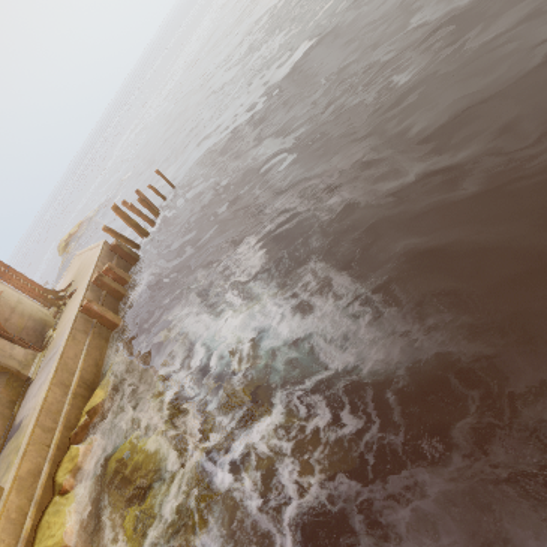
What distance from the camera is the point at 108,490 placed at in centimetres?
1071

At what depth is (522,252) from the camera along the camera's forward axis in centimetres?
708

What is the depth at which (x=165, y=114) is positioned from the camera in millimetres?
50606

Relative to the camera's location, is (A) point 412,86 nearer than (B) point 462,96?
No

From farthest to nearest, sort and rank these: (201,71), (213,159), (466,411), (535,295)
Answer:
1. (201,71)
2. (213,159)
3. (535,295)
4. (466,411)

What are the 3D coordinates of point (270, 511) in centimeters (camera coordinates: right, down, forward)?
(-5, 335, 643)

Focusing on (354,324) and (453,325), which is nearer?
(453,325)

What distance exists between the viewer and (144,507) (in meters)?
8.61

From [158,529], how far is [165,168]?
27.8 metres

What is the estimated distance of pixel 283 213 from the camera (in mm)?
13593

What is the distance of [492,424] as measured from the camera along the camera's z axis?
223 inches

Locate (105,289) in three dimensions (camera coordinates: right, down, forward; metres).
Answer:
(-6.26, 0.63, 17.08)

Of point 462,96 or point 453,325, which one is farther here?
point 462,96

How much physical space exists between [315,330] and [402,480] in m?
3.29

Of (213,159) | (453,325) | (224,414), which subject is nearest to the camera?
(453,325)

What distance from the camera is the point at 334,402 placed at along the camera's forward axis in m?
7.31

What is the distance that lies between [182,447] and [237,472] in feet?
6.79

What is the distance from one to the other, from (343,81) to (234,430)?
11.9 m

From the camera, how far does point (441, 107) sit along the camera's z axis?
1089 cm

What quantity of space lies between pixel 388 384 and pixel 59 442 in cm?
913

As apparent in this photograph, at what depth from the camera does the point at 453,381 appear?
248 inches

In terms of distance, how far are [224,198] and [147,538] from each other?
13214 millimetres

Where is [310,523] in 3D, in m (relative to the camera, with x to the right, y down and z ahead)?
(0.47, 3.21, 5.92)
